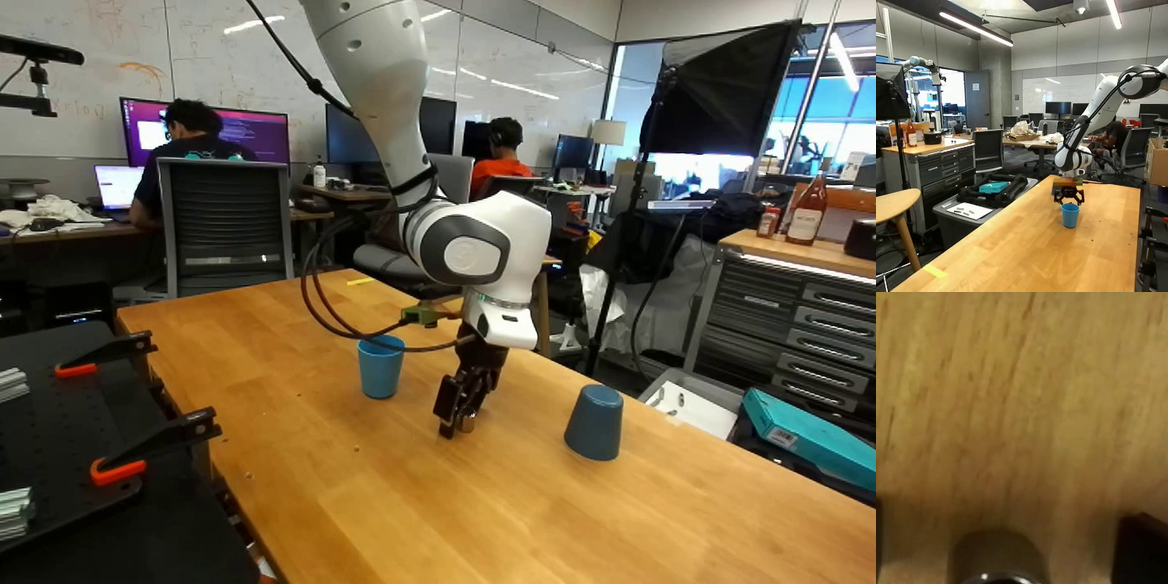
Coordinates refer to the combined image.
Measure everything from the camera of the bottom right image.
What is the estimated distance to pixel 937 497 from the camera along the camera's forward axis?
0.519 feet

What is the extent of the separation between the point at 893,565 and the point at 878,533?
17mm

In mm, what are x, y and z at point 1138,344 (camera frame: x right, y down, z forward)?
(28, -23, 155)

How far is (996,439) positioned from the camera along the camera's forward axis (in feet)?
0.514

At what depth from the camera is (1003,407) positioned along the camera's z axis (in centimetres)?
15.5

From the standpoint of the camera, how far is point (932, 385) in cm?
15.2

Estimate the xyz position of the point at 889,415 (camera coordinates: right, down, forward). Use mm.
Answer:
(-35, -6, 152)

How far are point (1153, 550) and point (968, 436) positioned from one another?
5.5 centimetres

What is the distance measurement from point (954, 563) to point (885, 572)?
0.077 feet

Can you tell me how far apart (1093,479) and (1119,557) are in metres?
0.023

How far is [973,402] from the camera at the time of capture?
0.154m

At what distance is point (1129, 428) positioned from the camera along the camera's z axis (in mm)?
160

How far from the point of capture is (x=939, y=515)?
15.9cm

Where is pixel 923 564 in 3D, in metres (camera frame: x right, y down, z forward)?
(-0.028, 0.036, 0.162)

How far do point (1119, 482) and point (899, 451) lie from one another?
2.32 inches

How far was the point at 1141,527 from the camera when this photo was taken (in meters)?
0.163

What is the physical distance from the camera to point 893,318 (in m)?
0.147
